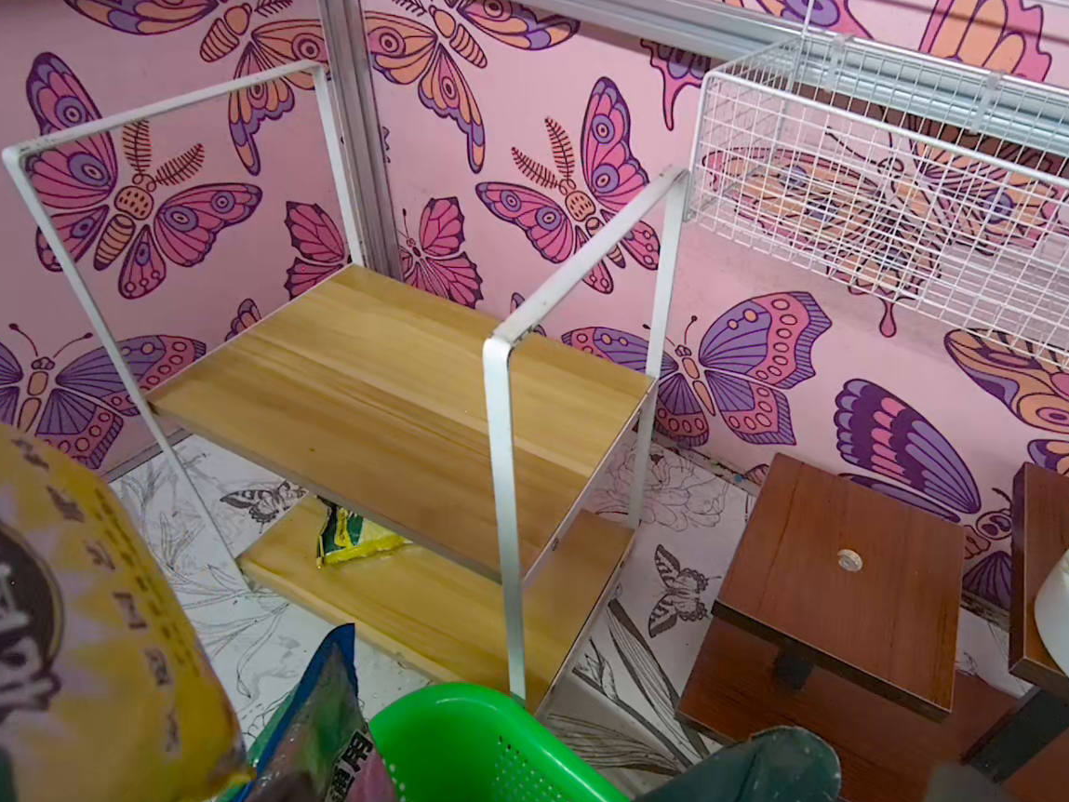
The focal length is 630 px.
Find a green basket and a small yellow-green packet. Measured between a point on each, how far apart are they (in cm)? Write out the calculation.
Green basket: pixel (479, 766), depth ≈ 43.0 cm
Small yellow-green packet: pixel (349, 537), depth ≈ 53.1 cm
Gap in the image plane ≈ 18.9 cm
Depth gap = 53.1 - 43.0 = 10.1 cm
Distance = √(gap in the image plane² + depth gap²) = √(18.9² + 10.1²) = 21.4 cm
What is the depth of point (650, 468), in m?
0.708
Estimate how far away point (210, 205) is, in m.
0.663
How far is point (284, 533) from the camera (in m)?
0.554
